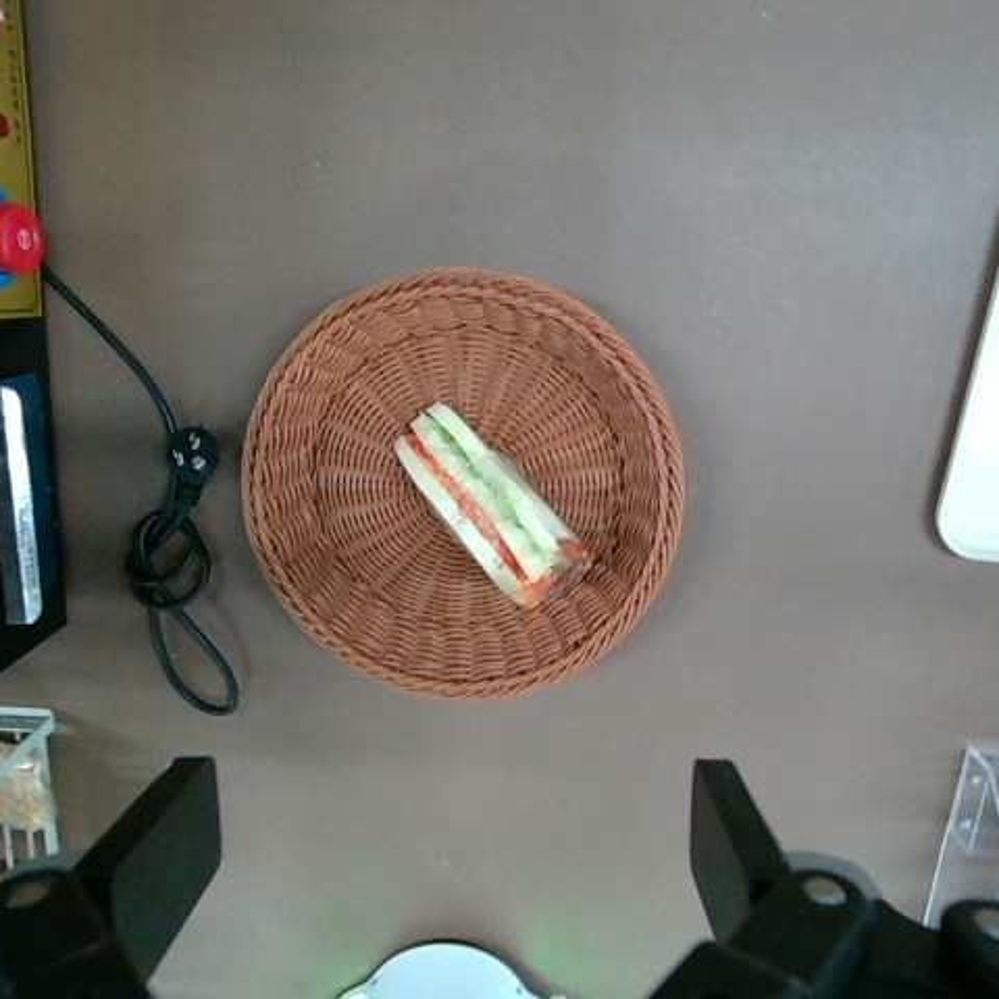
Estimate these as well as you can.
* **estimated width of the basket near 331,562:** 28.9 cm.
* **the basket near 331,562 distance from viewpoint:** 58.5 cm.
